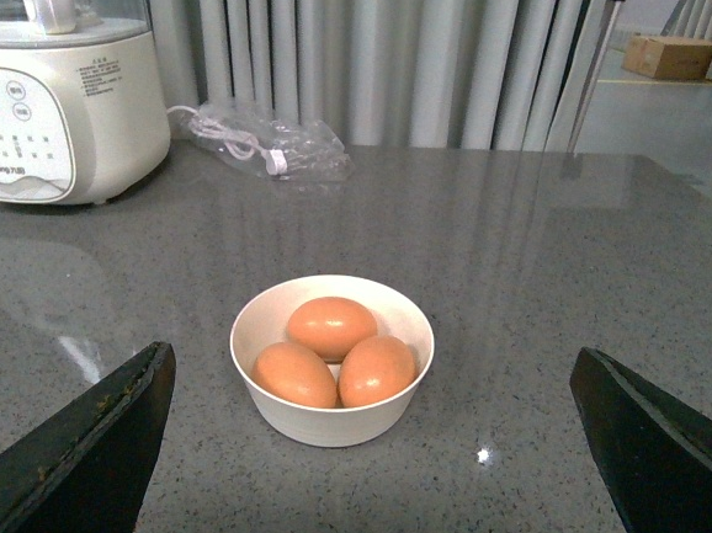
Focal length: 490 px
<question>Which is smaller in the real world: the round white bowl located at [260, 324] or the egg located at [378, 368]?</question>
<answer>The egg.</answer>
<question>How far should the egg located at [378, 368] move left/right, up/down and forward/back, in the camera's frame, to reach where the round white bowl located at [260, 324] is? In cm, please.</question>
<answer>7.0 cm to the left; 1.6 cm up; 5.1 cm forward.</answer>
